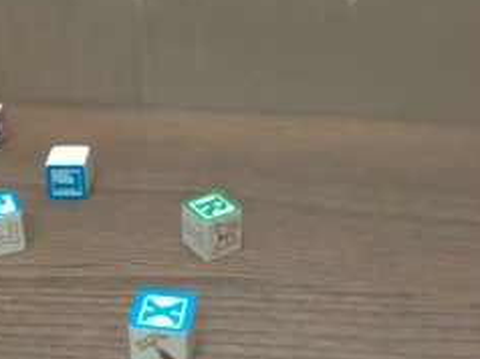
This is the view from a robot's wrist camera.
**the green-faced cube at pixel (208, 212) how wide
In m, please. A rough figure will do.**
0.04

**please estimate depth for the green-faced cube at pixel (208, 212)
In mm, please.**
418

